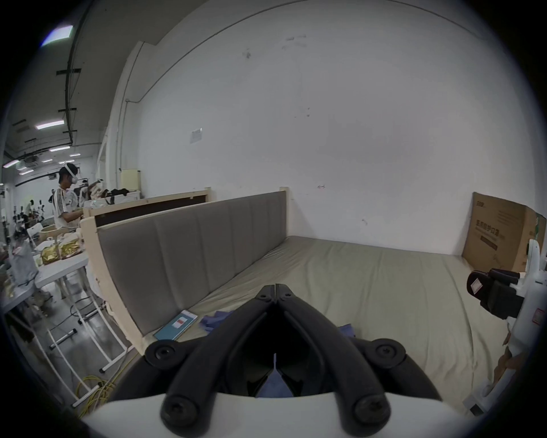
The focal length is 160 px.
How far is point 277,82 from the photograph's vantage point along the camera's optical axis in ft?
3.459

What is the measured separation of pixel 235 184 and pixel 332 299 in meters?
1.265

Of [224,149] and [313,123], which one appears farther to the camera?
[224,149]

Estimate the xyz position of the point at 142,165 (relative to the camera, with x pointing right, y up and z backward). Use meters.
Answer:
(-2.629, 1.080, -2.432)

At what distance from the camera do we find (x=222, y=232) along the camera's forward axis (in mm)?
633

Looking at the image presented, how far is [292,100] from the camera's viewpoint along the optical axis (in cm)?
104.9

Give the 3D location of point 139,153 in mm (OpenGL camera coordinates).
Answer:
(-2851, 1398, -2470)

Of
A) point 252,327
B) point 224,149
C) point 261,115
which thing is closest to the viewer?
point 252,327

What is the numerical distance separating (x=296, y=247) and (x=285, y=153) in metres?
0.715

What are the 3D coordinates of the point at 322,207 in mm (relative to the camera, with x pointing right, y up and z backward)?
(356, 93, -1157)

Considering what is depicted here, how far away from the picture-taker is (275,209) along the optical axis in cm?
102.6

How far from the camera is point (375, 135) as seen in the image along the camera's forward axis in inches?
33.97

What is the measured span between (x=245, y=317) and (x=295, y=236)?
120.6 centimetres

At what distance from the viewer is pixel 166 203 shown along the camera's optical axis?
3.888ft

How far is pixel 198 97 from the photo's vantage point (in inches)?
57.44

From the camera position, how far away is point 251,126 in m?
1.259

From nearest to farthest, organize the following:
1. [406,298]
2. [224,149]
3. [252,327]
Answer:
[252,327]
[406,298]
[224,149]

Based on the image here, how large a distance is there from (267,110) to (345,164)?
2.568ft

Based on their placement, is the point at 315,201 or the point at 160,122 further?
the point at 160,122

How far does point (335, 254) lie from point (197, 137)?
181.2 centimetres

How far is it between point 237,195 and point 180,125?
1.374 metres

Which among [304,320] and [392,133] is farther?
[392,133]

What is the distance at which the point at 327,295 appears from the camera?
0.569m
